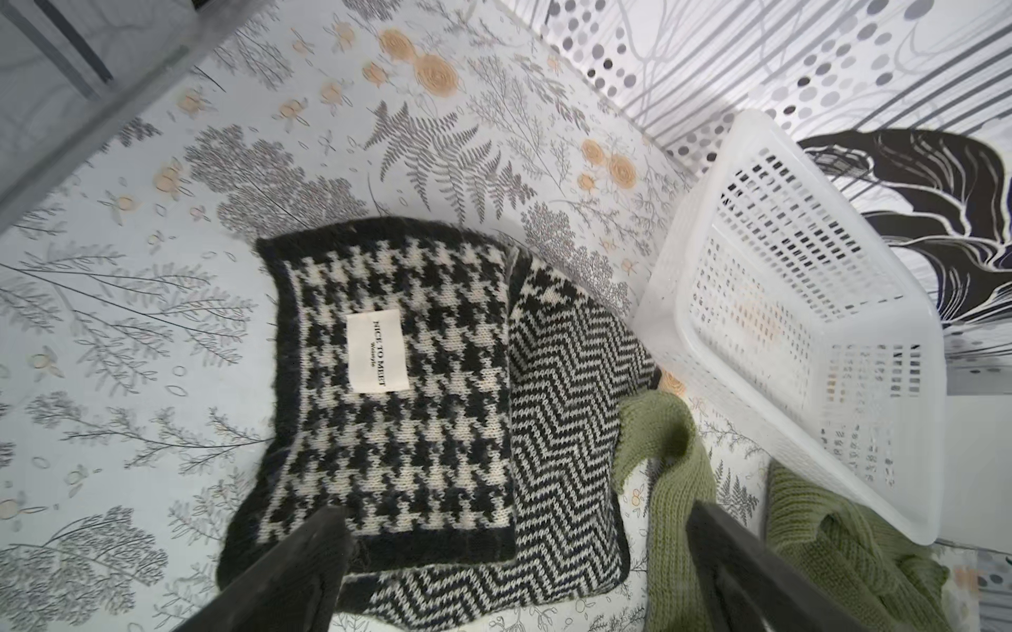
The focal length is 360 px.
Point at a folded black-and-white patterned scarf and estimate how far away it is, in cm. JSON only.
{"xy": [437, 437], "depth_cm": 21.8}
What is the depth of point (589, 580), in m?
0.25
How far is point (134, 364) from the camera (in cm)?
21.7
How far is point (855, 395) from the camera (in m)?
0.44
